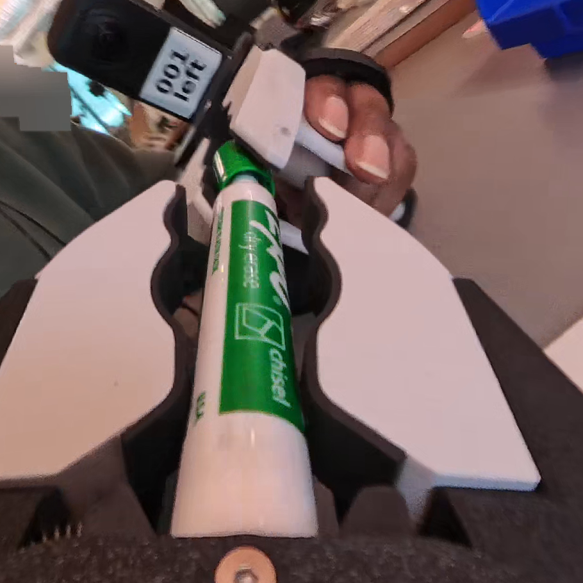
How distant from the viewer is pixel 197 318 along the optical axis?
37.6 centimetres

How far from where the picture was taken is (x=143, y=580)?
2.09 inches

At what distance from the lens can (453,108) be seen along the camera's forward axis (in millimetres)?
433

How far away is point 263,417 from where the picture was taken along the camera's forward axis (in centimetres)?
7.3

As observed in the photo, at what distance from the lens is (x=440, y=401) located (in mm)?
77

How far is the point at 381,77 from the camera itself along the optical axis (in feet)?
0.619

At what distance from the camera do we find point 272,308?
9.2 cm

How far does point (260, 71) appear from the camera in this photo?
0.157 metres

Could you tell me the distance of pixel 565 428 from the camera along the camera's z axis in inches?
2.95
